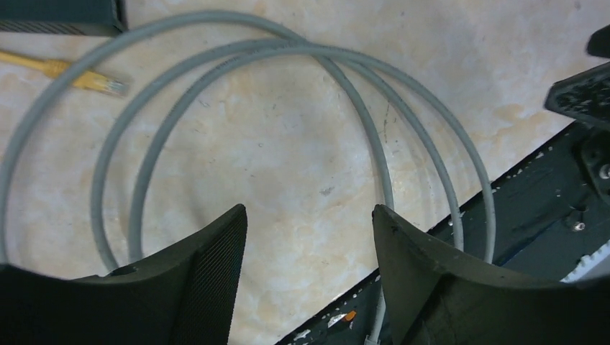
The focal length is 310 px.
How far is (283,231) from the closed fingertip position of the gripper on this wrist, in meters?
0.087

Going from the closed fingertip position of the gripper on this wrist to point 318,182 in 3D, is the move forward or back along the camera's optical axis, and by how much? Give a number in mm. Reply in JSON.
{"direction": "forward", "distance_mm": 83}

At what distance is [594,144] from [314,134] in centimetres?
24.8

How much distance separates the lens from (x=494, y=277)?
0.065 meters

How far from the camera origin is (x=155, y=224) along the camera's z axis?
212 millimetres

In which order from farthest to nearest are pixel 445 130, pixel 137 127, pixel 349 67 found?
pixel 445 130, pixel 349 67, pixel 137 127

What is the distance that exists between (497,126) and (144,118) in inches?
10.62

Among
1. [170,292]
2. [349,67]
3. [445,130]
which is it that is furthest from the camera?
[445,130]

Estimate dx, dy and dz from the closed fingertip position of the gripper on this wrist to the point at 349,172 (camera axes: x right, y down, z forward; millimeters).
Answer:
(30, -19, 87)

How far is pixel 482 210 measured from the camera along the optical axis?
0.861 ft

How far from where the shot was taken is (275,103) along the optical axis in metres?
0.218

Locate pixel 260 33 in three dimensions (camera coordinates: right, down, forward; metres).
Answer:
(-0.034, -0.095, 0.211)

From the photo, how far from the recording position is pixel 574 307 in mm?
40

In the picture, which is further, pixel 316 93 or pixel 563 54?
pixel 563 54

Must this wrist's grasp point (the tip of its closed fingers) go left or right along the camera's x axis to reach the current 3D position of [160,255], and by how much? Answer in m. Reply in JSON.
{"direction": "left", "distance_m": 0.043}

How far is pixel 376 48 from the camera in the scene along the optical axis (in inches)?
8.97

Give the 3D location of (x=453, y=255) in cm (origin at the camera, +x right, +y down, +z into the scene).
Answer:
(4.0, 2.3, 8.7)

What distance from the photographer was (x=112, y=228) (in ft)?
0.678

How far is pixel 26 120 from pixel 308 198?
186mm

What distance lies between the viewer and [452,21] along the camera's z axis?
0.778ft

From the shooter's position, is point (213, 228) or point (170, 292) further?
point (213, 228)

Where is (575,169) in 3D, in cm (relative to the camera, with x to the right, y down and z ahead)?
(23.7, -0.2, 27.4)

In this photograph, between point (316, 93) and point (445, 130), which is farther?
point (445, 130)

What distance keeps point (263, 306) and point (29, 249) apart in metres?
0.159

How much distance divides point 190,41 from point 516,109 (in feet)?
0.855

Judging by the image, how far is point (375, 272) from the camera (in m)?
0.251

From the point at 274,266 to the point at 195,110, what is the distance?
125 mm
